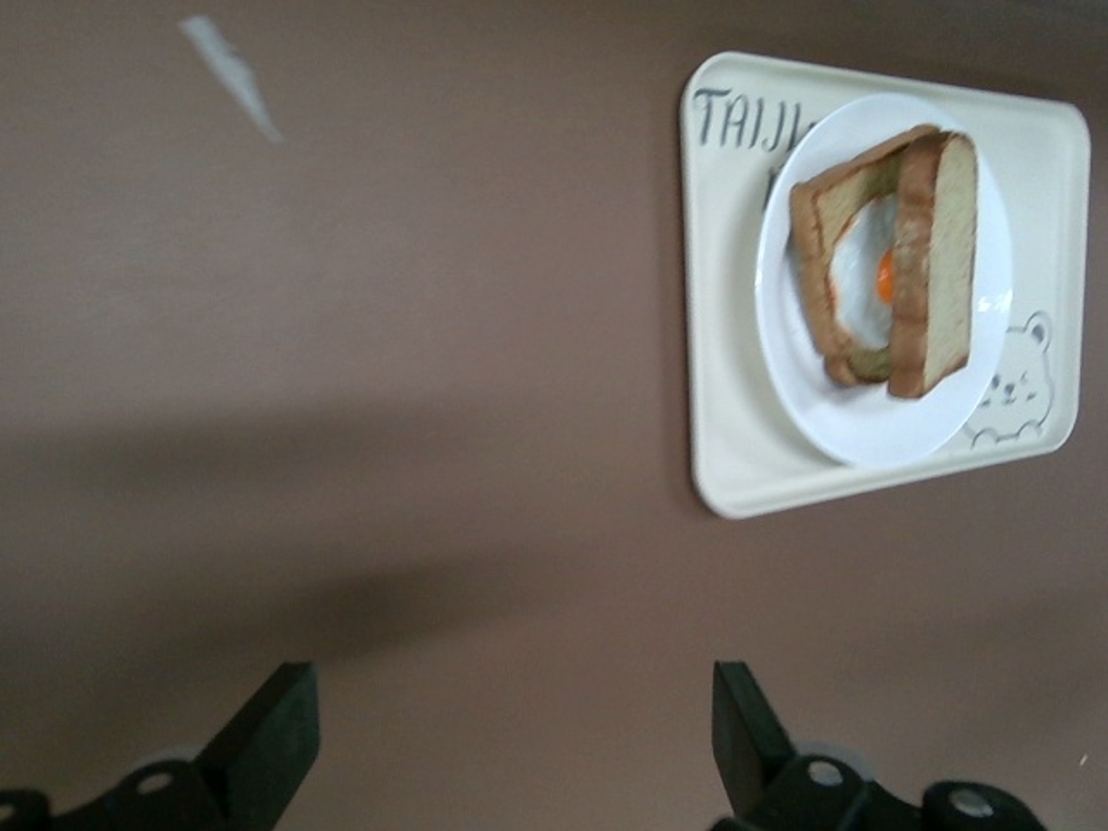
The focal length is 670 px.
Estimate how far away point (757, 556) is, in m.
0.42
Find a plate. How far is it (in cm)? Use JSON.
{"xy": [868, 428], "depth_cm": 44.0}
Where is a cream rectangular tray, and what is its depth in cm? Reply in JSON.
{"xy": [748, 104], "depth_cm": 38.7}
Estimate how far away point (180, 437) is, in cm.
28.1
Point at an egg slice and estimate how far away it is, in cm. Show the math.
Position in the image: (863, 312)
Edge pixels: (858, 339), (864, 204)
Size in the image = √((864 - 858)² + (339 - 204)²) = 135 px
Actual size ≈ 7.7 cm
Depth = focal length · actual size / size in the image = 670 · 7.7 / 135 = 38.2 cm
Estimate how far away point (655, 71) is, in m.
0.36
